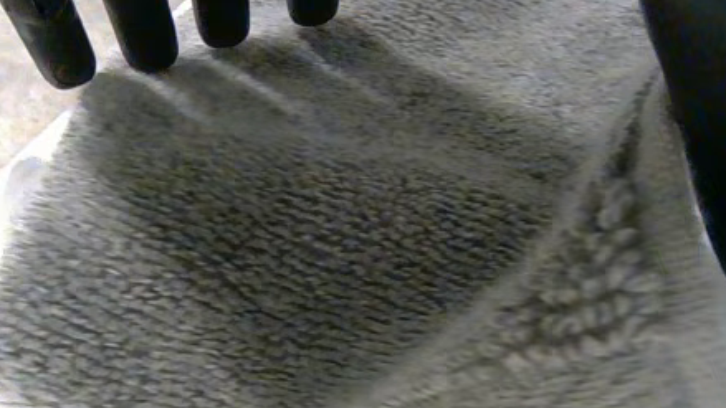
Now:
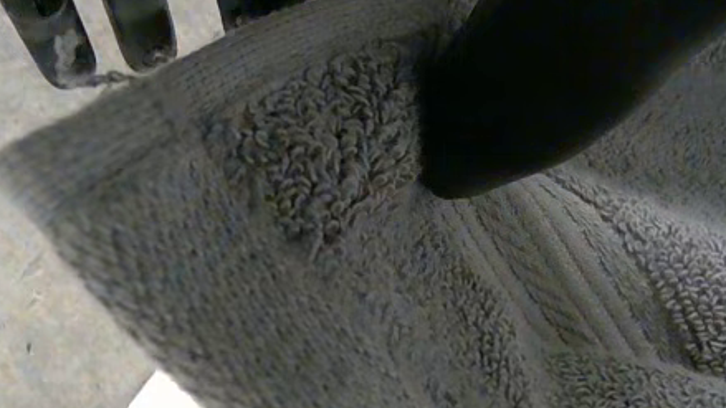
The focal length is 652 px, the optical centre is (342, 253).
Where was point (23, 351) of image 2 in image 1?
out of view
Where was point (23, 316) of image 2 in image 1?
out of view
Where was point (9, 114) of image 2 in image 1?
out of view
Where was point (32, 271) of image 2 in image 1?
out of view
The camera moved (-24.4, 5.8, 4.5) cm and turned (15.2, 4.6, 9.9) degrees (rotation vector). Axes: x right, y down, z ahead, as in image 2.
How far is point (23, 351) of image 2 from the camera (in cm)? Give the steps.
Same point in image 1: out of view, so can't triangulate
Estimated depth ≈ 53.5 cm
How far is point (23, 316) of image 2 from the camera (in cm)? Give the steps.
Same point in image 1: out of view, so can't triangulate
Estimated depth ≈ 53.6 cm
